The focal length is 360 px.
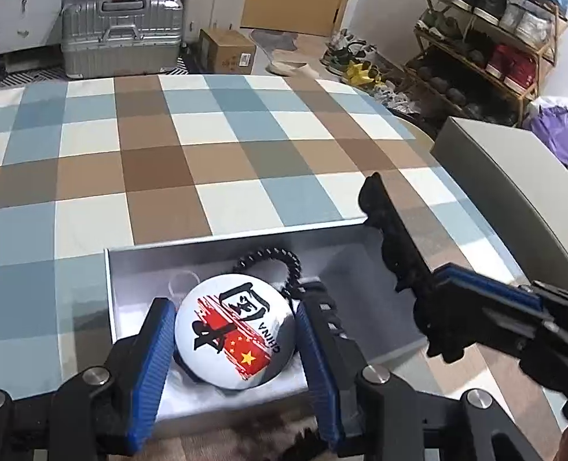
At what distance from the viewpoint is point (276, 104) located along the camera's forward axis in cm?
46.6

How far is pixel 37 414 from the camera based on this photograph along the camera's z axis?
59 mm

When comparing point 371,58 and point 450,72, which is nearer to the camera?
point 450,72

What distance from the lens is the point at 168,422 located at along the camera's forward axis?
0.456 ft

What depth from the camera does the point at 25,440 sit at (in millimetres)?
53

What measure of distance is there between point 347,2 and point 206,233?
2434 millimetres

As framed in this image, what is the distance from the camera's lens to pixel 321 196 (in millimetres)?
359

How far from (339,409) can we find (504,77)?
154.6 cm

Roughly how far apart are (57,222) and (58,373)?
130 millimetres

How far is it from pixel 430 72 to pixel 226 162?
154.7 centimetres

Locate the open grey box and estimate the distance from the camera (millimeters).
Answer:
(143, 257), 190 millimeters

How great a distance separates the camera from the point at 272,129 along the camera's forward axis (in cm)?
42.0

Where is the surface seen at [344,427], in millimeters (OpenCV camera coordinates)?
(15, 43, 69)

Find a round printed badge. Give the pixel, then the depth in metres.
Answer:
(233, 334), 0.116 metres

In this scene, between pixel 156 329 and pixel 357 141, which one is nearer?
pixel 156 329

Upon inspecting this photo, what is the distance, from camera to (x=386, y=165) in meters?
0.44

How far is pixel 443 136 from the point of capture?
1.694 ft

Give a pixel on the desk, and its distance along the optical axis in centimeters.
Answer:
[96, 173], 29.7 centimeters

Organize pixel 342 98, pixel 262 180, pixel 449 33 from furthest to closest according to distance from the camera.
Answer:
pixel 449 33 → pixel 342 98 → pixel 262 180

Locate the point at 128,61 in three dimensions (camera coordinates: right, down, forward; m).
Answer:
(-0.589, -0.663, 1.180)
